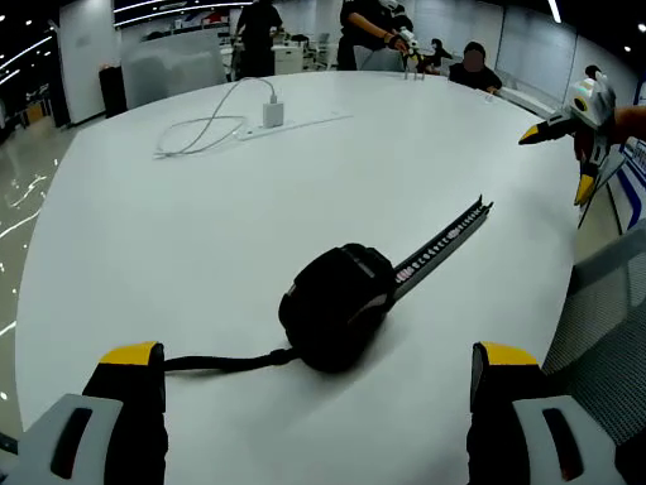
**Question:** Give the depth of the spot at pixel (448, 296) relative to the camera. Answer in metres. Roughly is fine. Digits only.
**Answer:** 0.25

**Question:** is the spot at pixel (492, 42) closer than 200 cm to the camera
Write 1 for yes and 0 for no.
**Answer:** 0

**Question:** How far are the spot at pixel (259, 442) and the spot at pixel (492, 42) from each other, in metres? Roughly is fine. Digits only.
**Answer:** 5.96

